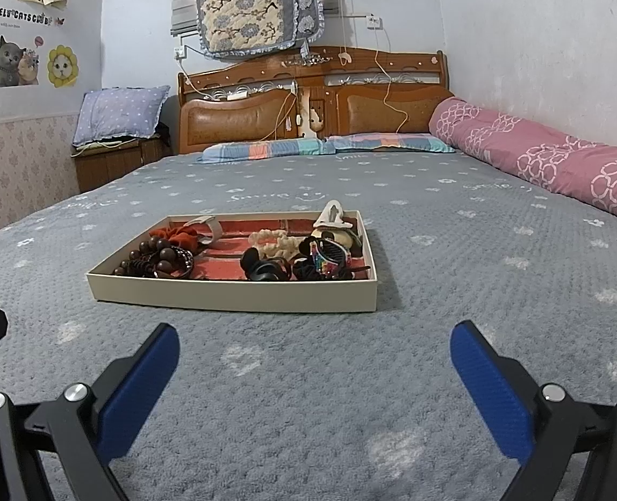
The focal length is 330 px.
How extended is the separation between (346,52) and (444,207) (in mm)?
1686

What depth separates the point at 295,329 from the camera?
296mm

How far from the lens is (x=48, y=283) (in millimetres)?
373

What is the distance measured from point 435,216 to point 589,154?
53.6 cm

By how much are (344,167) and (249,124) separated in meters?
0.964

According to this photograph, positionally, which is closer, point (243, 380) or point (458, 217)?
point (243, 380)

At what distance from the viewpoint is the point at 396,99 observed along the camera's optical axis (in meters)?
1.813

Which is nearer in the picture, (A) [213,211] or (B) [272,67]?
(A) [213,211]

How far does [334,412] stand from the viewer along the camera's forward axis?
0.203m

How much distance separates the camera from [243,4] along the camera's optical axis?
1.682 meters

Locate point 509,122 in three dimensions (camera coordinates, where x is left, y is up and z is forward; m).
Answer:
(-0.853, 0.530, 1.139)

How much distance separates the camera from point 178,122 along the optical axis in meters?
1.979

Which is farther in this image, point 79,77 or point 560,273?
point 79,77

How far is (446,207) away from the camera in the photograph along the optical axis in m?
0.616

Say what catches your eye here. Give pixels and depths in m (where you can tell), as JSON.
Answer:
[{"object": "cream scrunchie", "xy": [276, 242], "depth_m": 0.446}, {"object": "red scrunchie", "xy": [175, 234]}]

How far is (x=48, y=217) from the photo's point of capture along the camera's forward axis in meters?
0.752

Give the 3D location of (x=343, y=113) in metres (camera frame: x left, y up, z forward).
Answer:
(-0.209, 0.827, 1.870)

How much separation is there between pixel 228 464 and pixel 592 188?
2.754ft
